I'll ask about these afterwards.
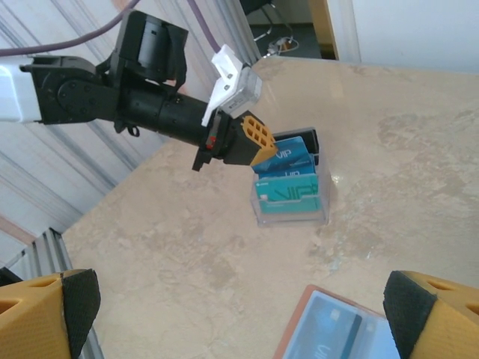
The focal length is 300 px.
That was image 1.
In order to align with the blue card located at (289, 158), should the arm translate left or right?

Right.

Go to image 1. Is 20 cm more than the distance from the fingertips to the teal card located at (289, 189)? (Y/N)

N.

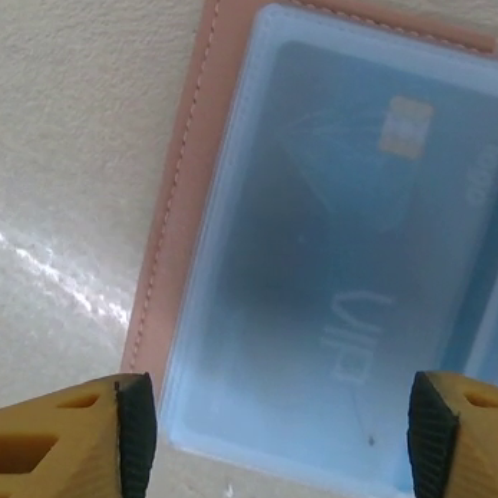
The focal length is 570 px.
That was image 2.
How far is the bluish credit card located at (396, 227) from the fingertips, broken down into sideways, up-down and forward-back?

Right: 2.3 cm; up: 1.5 cm; forward: 3.2 cm.

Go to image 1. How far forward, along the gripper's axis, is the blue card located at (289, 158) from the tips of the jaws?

33.8 cm.

